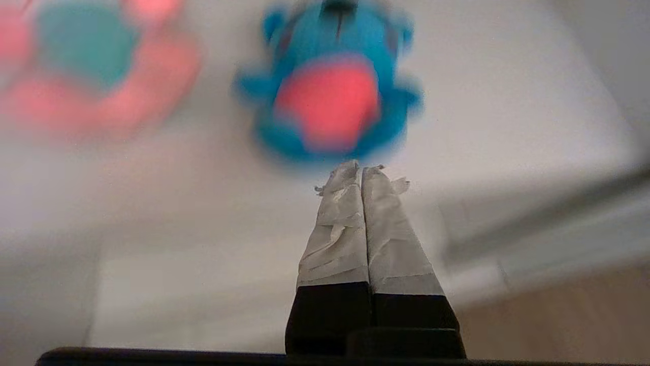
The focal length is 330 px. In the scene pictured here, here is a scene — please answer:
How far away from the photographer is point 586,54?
501 millimetres

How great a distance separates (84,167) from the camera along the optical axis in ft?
0.828

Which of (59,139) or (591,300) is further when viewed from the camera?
(591,300)

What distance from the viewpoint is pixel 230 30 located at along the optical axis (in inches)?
12.66

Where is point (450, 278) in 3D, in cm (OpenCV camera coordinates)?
(32.7, 23.7, 85.5)

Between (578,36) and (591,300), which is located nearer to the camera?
(578,36)

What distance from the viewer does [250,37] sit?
336 mm

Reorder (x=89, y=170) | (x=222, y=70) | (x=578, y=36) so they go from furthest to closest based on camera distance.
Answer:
1. (x=578, y=36)
2. (x=222, y=70)
3. (x=89, y=170)

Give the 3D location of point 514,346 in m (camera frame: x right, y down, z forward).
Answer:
(0.520, 0.435, 0.898)

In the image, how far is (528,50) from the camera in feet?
1.535

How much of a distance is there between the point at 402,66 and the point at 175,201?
0.291 metres

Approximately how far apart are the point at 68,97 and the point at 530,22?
596mm

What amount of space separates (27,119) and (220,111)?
0.144 metres

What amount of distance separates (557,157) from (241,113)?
366 millimetres

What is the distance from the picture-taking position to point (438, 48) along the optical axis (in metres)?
0.419

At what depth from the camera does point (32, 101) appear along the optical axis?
0.867ft

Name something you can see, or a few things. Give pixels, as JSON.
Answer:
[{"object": "teal toy", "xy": [329, 101]}, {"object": "pink toy", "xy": [96, 76]}]

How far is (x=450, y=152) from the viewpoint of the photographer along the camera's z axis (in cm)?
35.5
